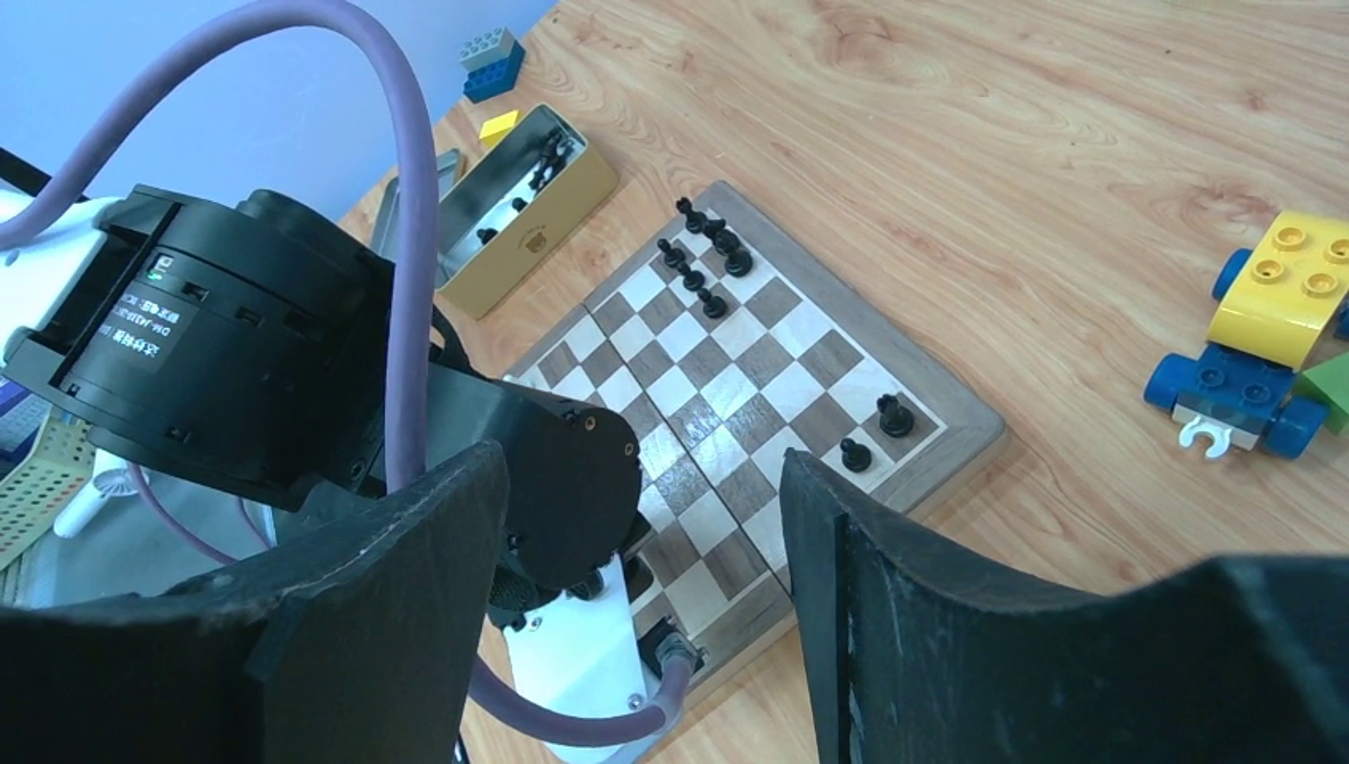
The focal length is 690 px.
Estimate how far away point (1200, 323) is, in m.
0.344
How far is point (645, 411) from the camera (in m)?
0.462
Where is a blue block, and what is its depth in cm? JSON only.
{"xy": [489, 80], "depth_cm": 80.1}
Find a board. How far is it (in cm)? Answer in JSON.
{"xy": [742, 385], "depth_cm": 43.2}
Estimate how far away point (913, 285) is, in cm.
43.2
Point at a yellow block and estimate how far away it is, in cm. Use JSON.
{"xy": [1286, 295], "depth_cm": 25.9}
